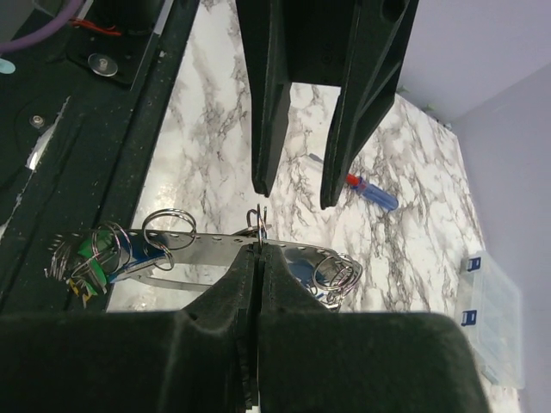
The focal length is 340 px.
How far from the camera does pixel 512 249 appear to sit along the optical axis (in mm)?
700

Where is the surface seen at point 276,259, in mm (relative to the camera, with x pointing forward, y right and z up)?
(119, 0, -18)

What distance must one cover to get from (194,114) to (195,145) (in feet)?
0.15

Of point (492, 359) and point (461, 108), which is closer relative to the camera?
point (492, 359)

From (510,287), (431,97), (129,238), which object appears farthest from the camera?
(431,97)

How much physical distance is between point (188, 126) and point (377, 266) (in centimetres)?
33.8

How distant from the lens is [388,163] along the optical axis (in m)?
0.64

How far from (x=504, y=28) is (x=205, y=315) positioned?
879 mm

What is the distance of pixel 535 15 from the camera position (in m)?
0.67

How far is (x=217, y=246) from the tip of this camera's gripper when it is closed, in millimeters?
21

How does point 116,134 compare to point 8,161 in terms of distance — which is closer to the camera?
point 8,161

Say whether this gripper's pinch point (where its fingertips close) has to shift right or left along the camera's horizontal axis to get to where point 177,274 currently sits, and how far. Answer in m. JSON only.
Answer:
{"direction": "left", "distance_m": 0.096}

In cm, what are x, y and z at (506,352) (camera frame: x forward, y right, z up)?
(56.2, 38.6, -24.2)

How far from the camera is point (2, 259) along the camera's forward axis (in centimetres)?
26.7

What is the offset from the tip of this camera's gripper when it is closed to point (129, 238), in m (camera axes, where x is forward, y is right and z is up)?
(0.001, -0.060, 0.006)

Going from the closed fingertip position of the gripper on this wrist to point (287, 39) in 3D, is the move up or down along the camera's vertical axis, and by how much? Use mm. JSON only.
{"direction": "up", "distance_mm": 103}

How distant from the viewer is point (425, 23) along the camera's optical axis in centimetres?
69.0

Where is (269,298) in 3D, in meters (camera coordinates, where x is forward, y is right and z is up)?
(0.084, -0.002, -0.022)

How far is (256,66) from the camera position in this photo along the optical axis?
14.3 cm

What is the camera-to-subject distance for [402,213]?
1.982ft

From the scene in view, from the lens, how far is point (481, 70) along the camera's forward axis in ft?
2.56

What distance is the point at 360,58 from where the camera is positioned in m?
0.13

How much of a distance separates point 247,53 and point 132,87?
1.001 feet

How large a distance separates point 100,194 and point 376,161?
465mm

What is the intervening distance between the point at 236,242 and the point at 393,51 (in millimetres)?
115

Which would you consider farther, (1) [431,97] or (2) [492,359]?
(1) [431,97]

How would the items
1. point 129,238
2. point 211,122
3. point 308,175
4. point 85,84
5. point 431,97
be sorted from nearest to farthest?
point 129,238, point 85,84, point 211,122, point 308,175, point 431,97
